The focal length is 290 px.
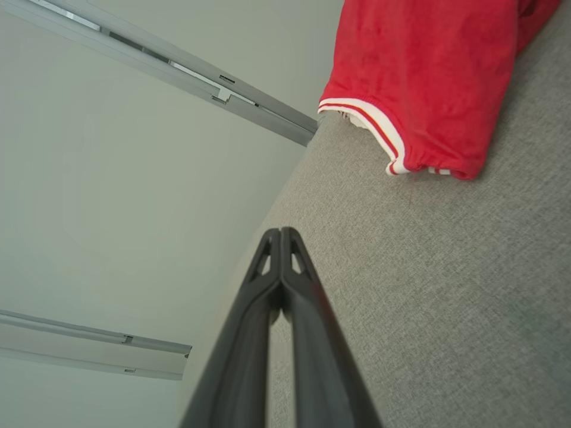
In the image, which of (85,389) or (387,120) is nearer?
(387,120)

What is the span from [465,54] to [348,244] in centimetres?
14.3

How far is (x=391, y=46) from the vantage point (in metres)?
0.200

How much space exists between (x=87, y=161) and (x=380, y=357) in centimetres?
62.4

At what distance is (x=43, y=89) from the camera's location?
475 mm

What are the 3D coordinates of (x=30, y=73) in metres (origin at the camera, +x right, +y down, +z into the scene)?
(-0.433, -0.240, 0.458)

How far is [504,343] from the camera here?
13.0cm

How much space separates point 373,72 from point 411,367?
205mm

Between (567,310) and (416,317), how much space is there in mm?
68

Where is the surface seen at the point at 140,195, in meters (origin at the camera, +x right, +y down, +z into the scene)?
(-0.320, -0.041, 0.629)

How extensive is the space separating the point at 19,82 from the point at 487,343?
69.9cm

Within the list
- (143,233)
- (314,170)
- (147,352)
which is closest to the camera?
(314,170)

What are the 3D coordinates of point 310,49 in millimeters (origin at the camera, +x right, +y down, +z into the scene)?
(48, -307, 541)

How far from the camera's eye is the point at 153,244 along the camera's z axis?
2.335ft

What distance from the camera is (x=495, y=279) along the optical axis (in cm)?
14.1

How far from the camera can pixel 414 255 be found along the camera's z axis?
181mm

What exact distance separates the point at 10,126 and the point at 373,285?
0.668m

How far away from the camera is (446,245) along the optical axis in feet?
0.547

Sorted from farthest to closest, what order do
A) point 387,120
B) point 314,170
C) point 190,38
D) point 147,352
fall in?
point 147,352
point 190,38
point 314,170
point 387,120

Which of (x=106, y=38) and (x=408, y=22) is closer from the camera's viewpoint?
(x=408, y=22)

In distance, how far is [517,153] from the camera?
149mm

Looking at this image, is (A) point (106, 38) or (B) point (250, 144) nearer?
(A) point (106, 38)

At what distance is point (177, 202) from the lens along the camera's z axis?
2.172 ft
